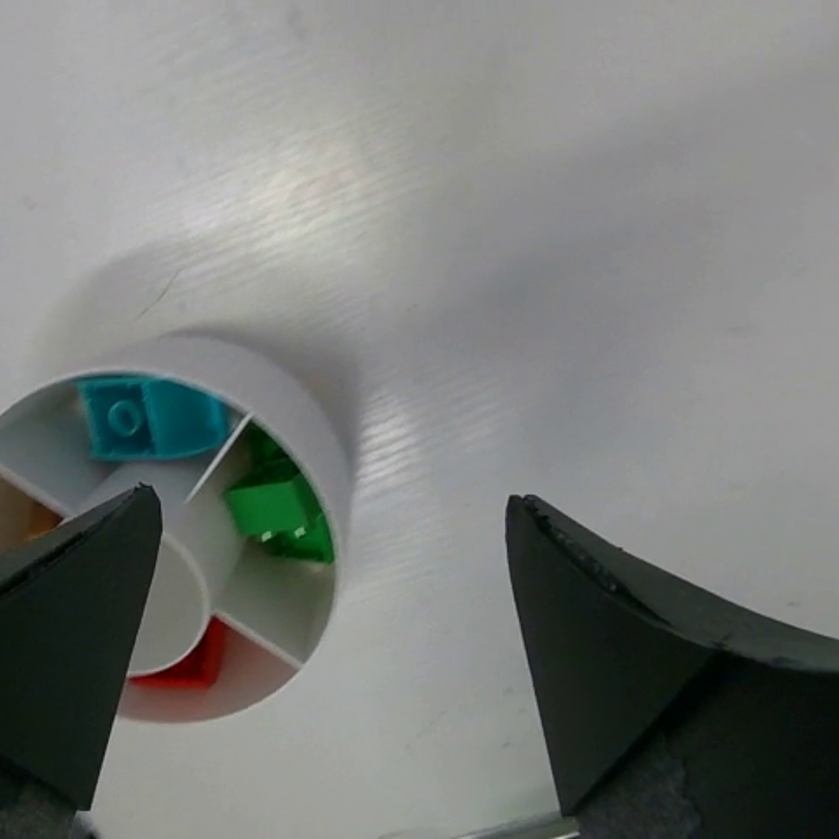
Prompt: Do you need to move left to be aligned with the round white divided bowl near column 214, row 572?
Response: yes

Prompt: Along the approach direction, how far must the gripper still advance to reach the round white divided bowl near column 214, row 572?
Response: 1.2in

